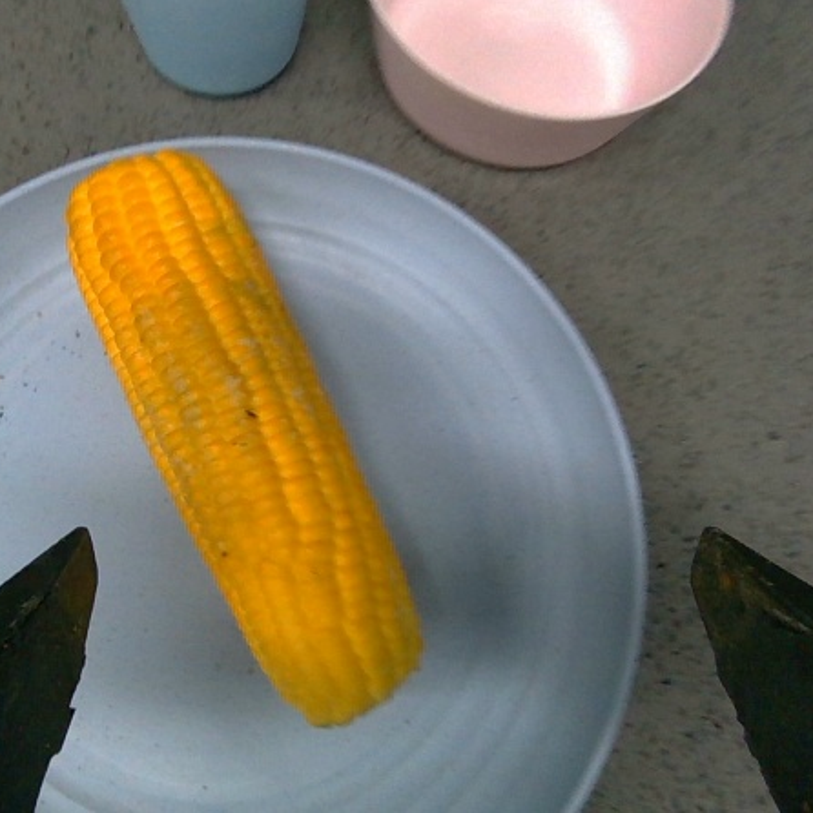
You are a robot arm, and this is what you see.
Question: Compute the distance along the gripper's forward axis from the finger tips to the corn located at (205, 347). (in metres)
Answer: ~0.079 m

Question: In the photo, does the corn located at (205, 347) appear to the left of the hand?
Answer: yes

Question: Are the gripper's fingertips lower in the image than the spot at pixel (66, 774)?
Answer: no

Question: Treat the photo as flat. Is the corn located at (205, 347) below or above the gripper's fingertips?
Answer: above

